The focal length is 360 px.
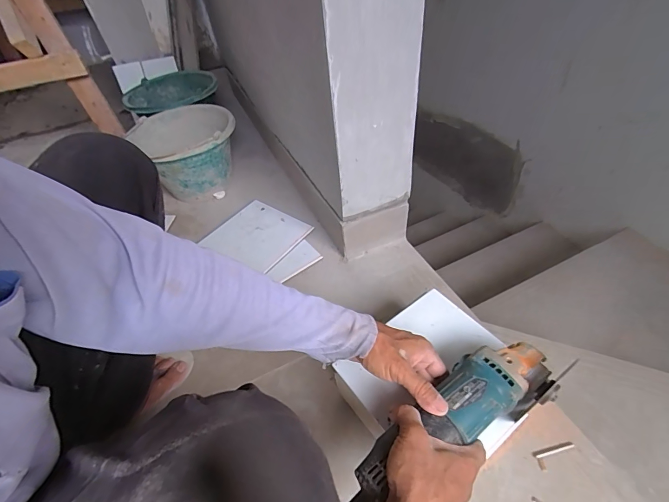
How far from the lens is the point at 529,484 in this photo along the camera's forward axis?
1.506 feet

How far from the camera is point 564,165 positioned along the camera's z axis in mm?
1411

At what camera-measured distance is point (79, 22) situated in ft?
5.26

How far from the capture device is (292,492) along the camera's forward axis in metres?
0.17

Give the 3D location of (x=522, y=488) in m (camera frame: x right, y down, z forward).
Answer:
(0.240, 0.302, 0.457)

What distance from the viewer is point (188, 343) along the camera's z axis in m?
0.35

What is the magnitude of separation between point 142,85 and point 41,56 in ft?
0.80

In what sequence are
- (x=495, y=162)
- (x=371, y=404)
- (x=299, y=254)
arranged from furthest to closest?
1. (x=495, y=162)
2. (x=299, y=254)
3. (x=371, y=404)

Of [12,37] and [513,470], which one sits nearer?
[513,470]

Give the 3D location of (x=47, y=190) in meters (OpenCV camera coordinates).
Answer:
(-0.209, -0.044, 0.261)

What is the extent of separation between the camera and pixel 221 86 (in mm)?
1309

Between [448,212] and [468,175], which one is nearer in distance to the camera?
[468,175]

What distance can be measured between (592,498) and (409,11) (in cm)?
64.4

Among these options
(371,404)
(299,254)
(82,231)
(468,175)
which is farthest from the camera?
(468,175)

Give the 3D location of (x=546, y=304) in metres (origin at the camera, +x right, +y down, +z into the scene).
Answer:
(0.590, 0.148, 1.001)

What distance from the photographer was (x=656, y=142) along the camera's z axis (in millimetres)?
1164

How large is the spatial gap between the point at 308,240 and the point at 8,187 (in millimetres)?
589

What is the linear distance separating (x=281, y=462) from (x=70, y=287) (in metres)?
0.21

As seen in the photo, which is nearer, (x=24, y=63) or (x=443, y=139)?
(x=24, y=63)

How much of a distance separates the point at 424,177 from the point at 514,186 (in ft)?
1.89

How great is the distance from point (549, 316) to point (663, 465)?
0.43m

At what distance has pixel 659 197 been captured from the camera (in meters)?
1.28

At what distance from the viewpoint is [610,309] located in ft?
3.14
